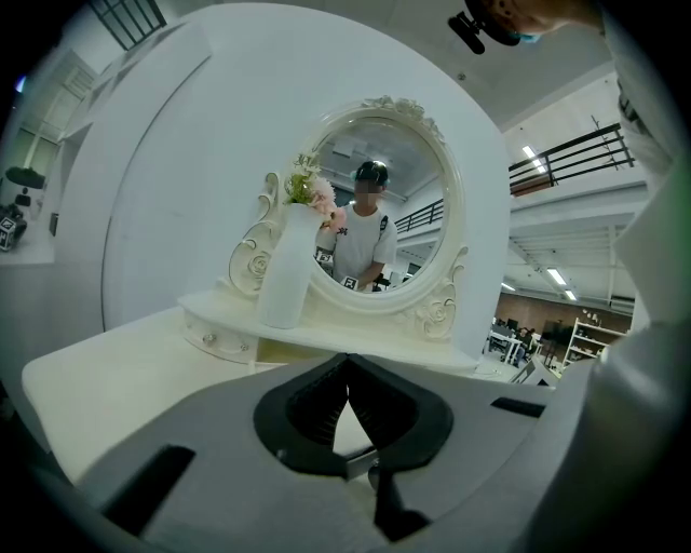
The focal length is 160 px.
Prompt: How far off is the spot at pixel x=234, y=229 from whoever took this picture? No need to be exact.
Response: ~35 cm.

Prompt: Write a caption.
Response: A gripper facing an ornate vanity mirror beside a vase of flowers.

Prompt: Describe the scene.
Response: A gripper with black fingers points toward a cream dressing table with an ornate mirror and a white vase of pink flowers. A person in a white T-shirt and dark cap is reflected in the mirror. Behind it, a large indoor space has ceiling lights, black railings, desks and shelving.

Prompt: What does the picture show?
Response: A wide-angle view from a gripper shows a cream vanity with a decorative mirror, a vase of flowers and a person's reflection.

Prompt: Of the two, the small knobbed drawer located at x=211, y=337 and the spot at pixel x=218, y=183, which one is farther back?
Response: The spot at pixel x=218, y=183.

